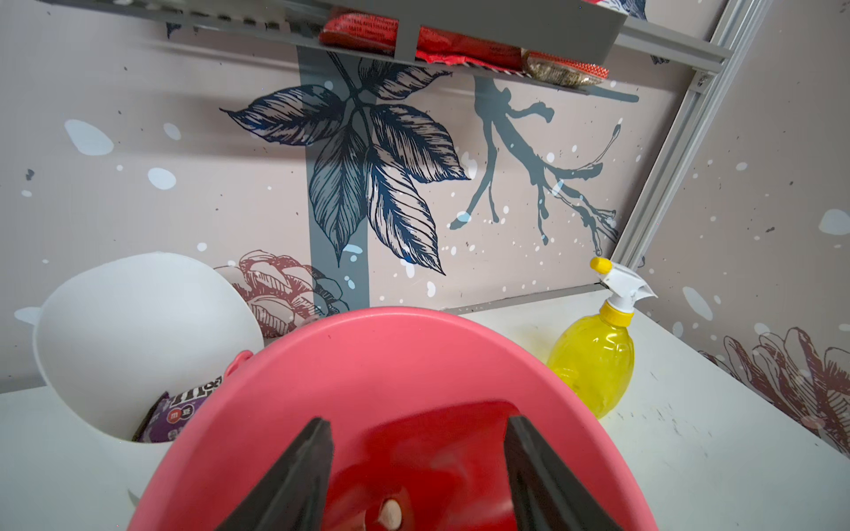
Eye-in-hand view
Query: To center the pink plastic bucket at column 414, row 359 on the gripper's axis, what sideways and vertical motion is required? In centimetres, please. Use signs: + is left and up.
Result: 0.4, -7.9
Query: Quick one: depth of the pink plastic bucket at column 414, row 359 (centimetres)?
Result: 22.8
